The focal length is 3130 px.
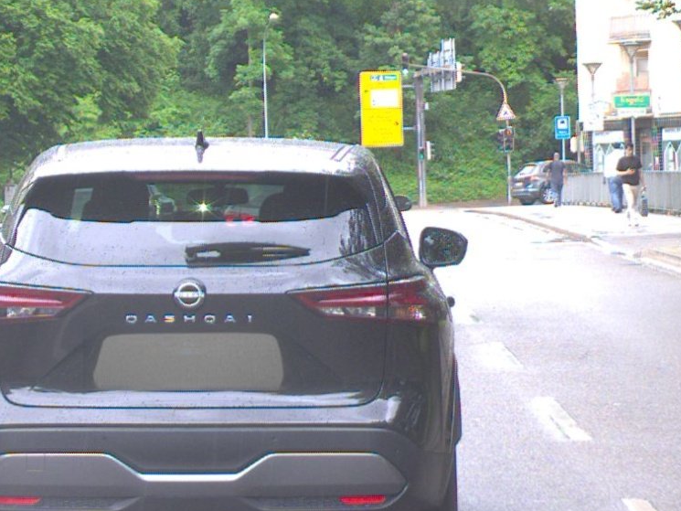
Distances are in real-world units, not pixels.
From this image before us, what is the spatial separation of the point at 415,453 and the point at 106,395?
3.28 feet

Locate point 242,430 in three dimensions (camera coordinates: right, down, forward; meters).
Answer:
(-0.31, 0.56, 10.04)

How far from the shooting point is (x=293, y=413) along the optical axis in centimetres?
994

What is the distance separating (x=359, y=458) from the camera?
392 inches

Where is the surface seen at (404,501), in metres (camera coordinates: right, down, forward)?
(0.20, 0.78, 10.01)

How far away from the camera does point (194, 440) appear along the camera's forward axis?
996 centimetres

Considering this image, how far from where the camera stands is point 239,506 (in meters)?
9.92

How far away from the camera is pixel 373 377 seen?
999 centimetres

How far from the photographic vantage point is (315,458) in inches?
393

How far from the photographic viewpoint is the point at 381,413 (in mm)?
9961

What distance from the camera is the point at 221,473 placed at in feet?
32.9

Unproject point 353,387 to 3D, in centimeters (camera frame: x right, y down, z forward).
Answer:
(4, 42, 1003)

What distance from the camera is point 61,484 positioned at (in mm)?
9987

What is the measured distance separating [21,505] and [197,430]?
618 millimetres
